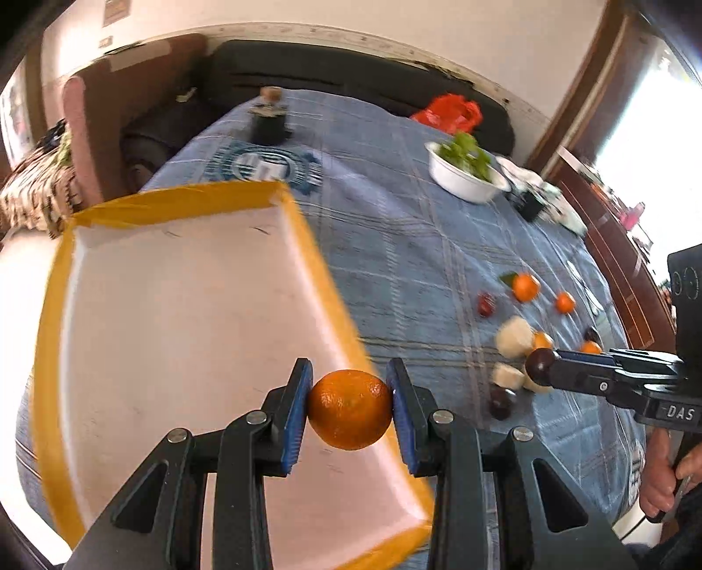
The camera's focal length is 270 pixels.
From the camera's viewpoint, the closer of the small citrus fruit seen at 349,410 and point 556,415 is the small citrus fruit seen at 349,410.
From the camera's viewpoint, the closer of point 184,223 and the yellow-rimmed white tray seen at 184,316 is the yellow-rimmed white tray seen at 184,316.
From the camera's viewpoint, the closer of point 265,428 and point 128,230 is point 265,428.
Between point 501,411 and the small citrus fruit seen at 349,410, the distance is 170 mm.
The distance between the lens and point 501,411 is 190 mm.
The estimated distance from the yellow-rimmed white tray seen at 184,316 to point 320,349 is 110 mm.
